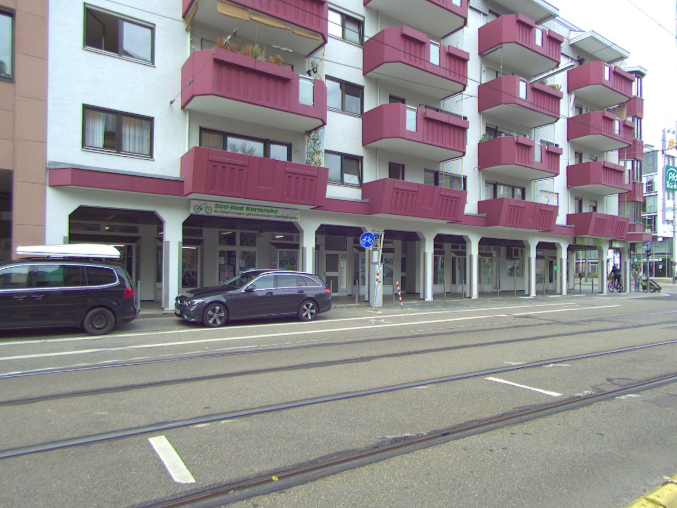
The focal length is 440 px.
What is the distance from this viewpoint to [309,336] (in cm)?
926

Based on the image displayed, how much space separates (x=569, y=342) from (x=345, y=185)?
34.7 ft

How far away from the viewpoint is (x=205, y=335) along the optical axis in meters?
9.42

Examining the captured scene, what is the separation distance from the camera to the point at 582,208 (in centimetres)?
2845

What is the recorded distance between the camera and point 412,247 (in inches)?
997

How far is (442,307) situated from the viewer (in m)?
16.4

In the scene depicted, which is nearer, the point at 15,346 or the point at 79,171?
the point at 15,346

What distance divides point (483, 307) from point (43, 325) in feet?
45.8

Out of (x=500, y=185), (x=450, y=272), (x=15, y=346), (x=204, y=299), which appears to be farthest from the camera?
(x=450, y=272)

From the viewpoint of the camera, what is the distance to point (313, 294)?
519 inches

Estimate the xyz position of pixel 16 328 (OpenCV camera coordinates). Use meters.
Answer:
(-7.50, 1.66, 9.81)

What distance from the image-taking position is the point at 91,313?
996 centimetres

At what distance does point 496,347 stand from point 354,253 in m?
14.7

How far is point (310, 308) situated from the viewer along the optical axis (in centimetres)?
1314

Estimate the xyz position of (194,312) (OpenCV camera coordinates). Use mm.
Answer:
(-3754, 1460, 11227)

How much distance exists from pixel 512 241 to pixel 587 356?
73.9 feet

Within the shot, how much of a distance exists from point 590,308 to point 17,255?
18.1 meters

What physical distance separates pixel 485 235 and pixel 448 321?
42.8 ft

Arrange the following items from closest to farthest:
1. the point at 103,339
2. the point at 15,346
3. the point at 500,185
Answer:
the point at 15,346, the point at 103,339, the point at 500,185

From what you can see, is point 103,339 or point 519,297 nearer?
point 103,339

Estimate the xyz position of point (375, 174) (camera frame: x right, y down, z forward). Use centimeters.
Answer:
(149, -315, 1834)

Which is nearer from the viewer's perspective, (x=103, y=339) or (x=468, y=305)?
(x=103, y=339)

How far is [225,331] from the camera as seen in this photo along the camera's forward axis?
10.0 metres
